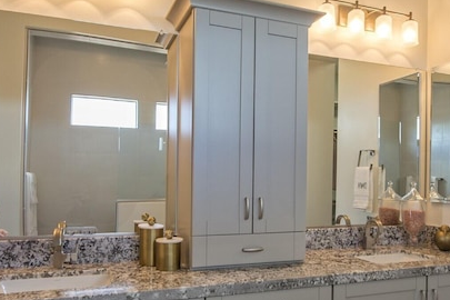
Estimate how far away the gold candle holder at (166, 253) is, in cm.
171.7
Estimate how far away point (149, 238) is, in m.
1.795
